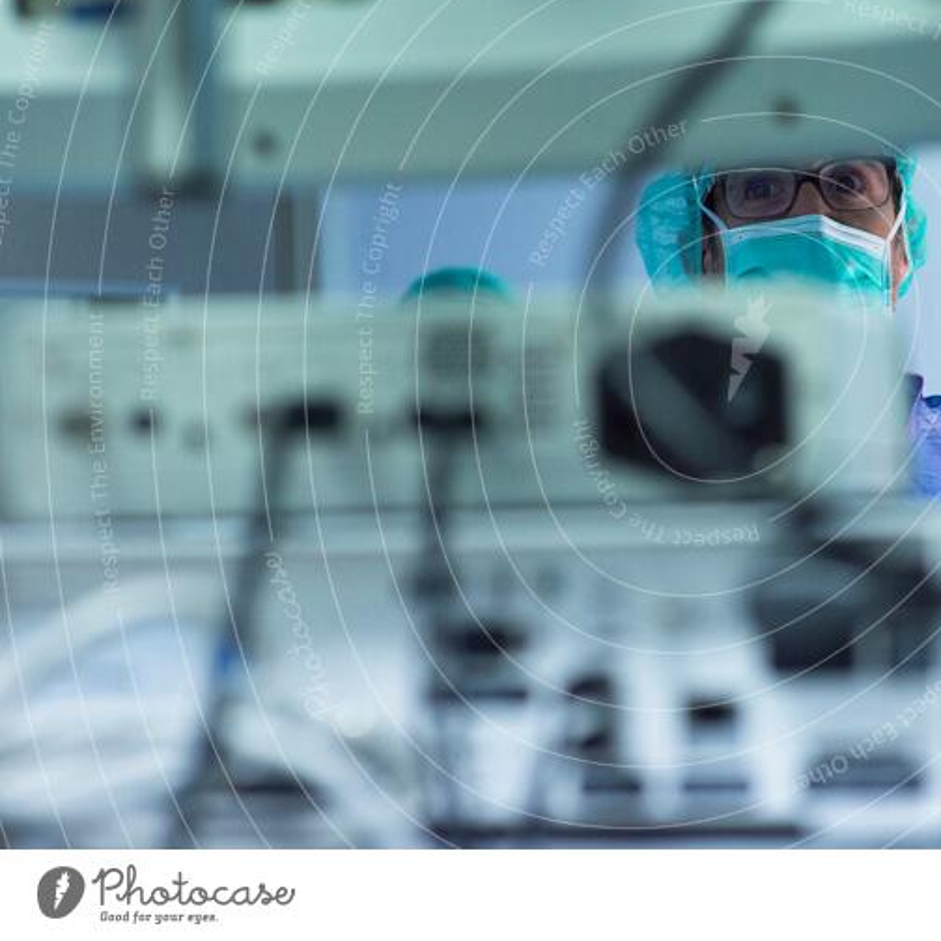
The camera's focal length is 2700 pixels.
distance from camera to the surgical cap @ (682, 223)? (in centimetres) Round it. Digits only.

215

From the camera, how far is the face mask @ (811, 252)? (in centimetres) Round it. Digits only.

216

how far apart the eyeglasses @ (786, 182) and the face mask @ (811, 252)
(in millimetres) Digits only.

60

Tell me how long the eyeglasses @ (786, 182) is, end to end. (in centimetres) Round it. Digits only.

14

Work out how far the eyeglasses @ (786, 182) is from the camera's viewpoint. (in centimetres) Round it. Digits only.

216

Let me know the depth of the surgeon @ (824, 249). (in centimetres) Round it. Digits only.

216

